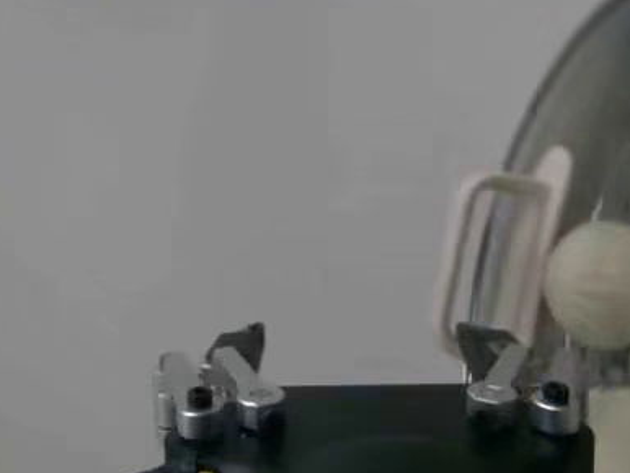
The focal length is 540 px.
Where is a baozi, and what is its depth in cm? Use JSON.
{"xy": [601, 286], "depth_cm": 29.8}
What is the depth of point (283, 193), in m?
0.541
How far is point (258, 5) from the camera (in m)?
0.529
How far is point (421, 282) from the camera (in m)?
0.551
